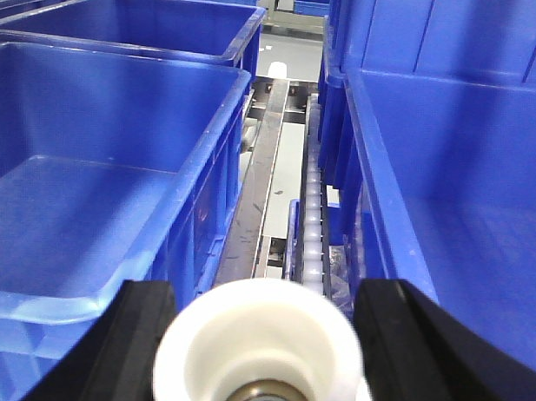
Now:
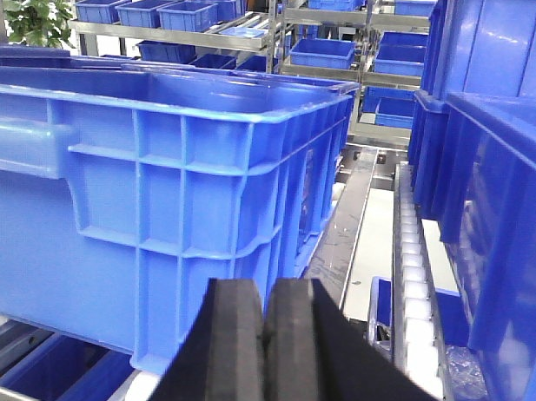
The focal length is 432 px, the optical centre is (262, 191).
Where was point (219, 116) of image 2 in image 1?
[74, 307]
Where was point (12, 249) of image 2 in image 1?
out of view
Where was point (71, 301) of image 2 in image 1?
out of view
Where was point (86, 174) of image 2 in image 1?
out of view
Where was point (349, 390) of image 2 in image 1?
on the gripper
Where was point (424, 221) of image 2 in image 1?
[327, 190]
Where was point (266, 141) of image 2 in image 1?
hidden
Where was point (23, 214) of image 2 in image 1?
out of view
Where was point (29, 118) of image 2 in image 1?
out of view
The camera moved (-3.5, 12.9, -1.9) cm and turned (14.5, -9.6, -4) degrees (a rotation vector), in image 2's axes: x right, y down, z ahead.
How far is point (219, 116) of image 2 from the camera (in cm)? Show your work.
Match in image 1: (74, 307)
Lens distortion: small
With the camera's turn undone = (74, 307) rotated by (-14.5, 9.6, 4) degrees = (129, 412)
Disparity in y = 412 - 116 = 296 px
Pixels from centre = 412 - 191 = 221 px
Depth = (focal length * move down - pixels from centre * move ahead) / disparity = (432 * 12.9 - 221 * (-1.9)) / 296 = (5572.8 - (-419.9)) / 296 = 5992.7 / 296 = 20.2 cm
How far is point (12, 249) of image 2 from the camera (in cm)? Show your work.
Match in image 1: out of view, so can't triangulate
Depth: about 28.8 cm
